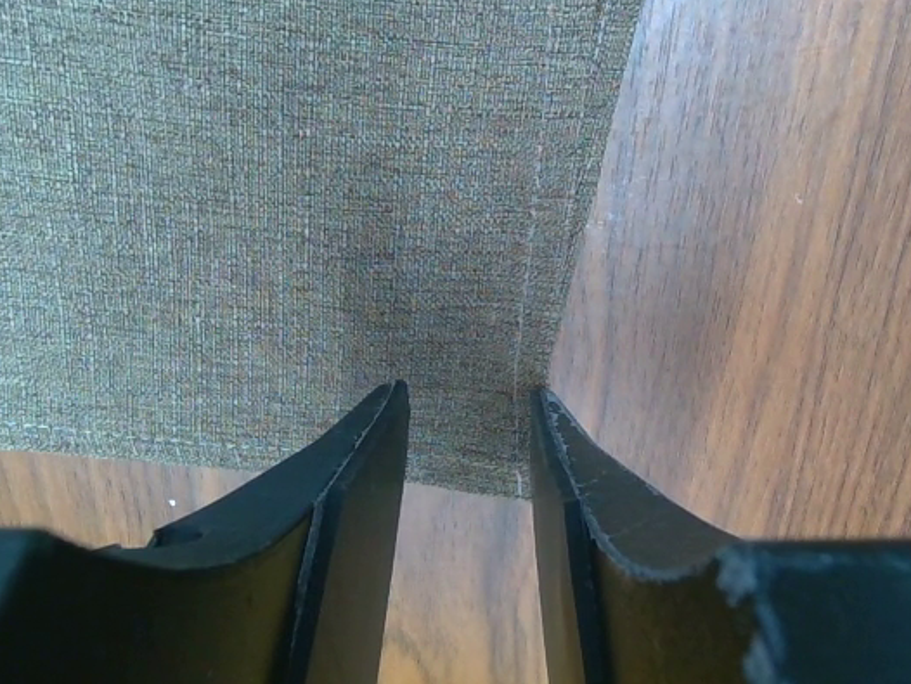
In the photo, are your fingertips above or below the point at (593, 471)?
The fingertips appear above the point at (593, 471) in the photo.
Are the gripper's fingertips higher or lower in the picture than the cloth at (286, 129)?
In the picture, the gripper's fingertips appear lower than the cloth at (286, 129).
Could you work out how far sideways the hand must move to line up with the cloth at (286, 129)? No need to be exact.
About 4 centimetres left.
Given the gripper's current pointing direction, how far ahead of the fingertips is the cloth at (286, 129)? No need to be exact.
4 centimetres more.
